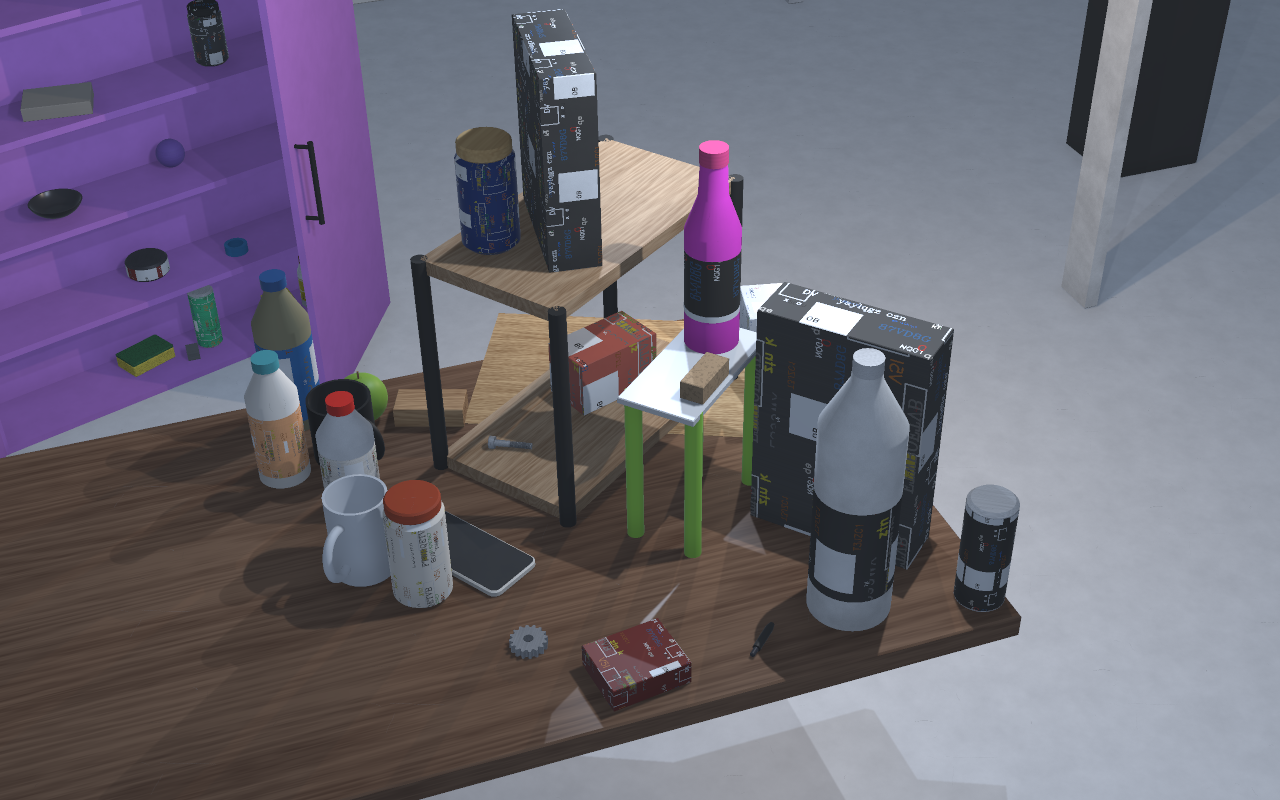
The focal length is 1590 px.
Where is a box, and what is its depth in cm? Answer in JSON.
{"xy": [636, 664], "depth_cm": 156.2}
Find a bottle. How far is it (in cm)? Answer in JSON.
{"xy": [276, 424], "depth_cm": 178.5}
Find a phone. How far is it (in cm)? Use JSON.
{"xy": [484, 558], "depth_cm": 172.2}
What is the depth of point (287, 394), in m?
1.781
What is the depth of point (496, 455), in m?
1.854
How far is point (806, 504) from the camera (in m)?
1.734
